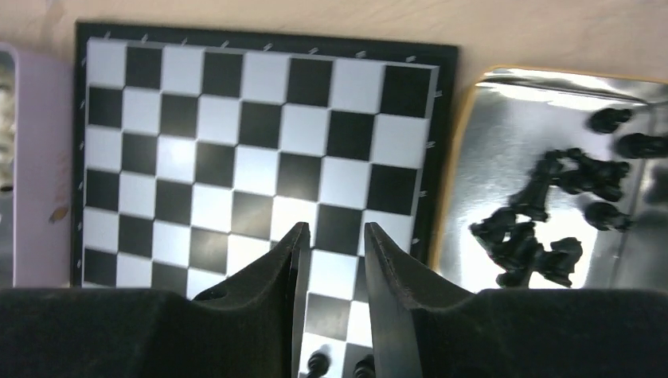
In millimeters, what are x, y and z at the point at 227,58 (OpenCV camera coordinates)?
(-73, -89, 239)

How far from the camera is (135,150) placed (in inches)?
10.25

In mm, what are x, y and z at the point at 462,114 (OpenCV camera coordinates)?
(72, -41, 192)

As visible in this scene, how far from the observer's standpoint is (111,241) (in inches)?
10.74

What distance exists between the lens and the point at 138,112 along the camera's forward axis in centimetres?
25.7

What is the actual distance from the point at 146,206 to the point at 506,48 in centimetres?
27.5

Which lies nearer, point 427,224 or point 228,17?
point 427,224

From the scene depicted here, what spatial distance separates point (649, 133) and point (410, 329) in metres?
0.238

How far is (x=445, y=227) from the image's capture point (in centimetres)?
23.3

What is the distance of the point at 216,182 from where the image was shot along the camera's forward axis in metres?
0.249

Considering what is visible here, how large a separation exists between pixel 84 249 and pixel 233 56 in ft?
0.644

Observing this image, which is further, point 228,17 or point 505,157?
point 228,17

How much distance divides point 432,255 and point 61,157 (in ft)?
0.942

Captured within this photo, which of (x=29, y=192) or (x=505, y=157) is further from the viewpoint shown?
(x=29, y=192)

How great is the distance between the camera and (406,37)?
22.9 centimetres

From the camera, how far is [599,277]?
215 mm

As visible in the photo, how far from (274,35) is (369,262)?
17.7 centimetres

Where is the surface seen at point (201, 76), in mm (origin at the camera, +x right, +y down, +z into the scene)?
(-92, -78, 244)

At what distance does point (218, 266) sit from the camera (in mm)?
255

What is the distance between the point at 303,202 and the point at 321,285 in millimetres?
59

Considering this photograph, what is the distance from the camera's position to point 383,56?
0.218m
